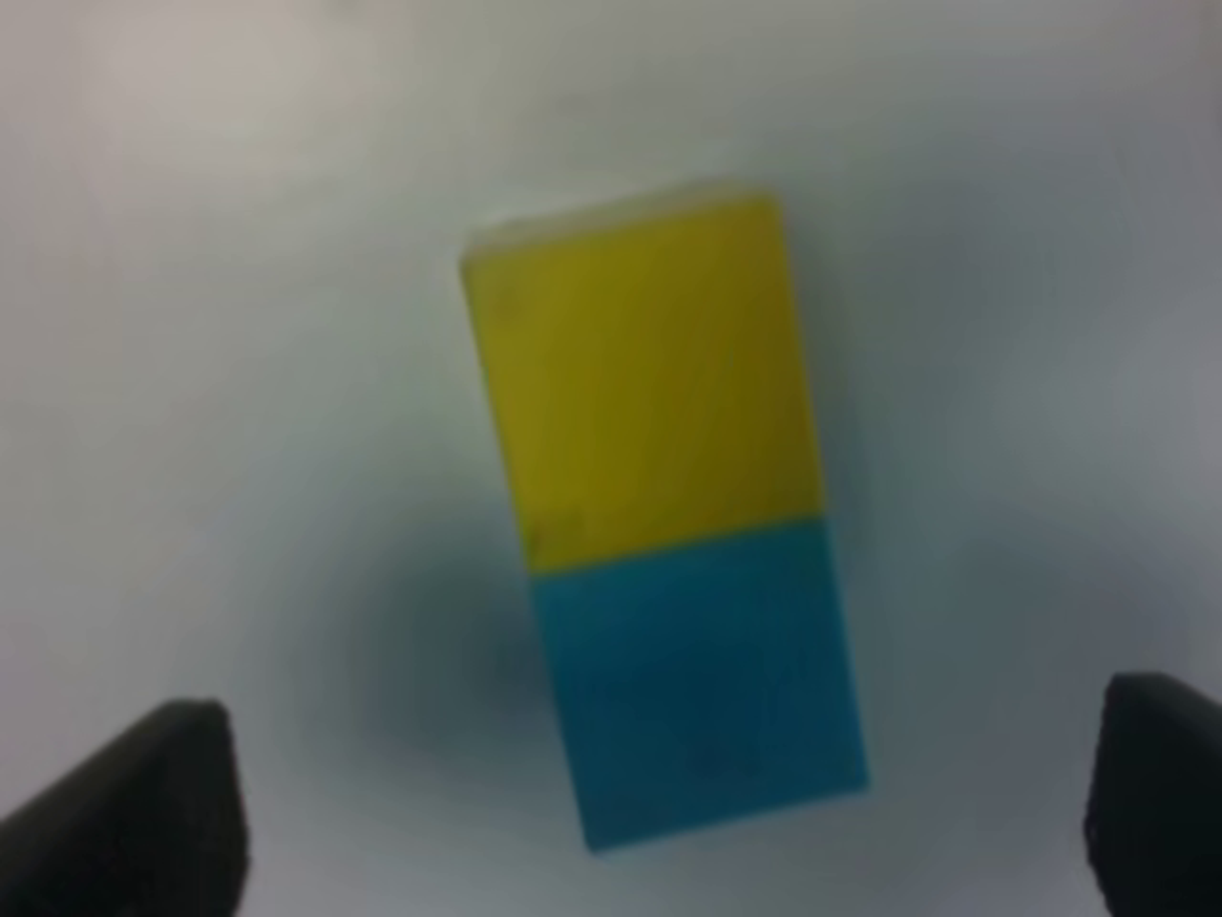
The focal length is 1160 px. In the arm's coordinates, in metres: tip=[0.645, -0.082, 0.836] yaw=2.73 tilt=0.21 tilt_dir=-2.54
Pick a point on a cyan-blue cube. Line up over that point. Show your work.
Cyan-blue cube: pixel (697, 677)
Where the gripper would land: (594, 625)
Error right in the image ~ 0.014 m
Error up in the image ~ -0.008 m
Image right, in the arm's axes = (cos(yaw), sin(yaw)) = (cos(2.73), sin(2.73)) = (-0.916, 0.400)
Image up, in the arm's axes = (-sin(yaw), cos(yaw)) = (-0.400, -0.916)
Move = error right * image right + error up * image up = 0.014 * (-0.916, 0.400) + (-0.008) * (-0.400, -0.916) = (-0.010, 0.013) m
Goal = tip + move = (0.645, -0.082) + (-0.010, 0.013) = (0.635, -0.069) m
Distance to move = sqrt((-0.010)**2 + 0.013**2) = 0.016 m
Lined up before moving (within 0.02 m)? 0.016 < 0.02, so yes
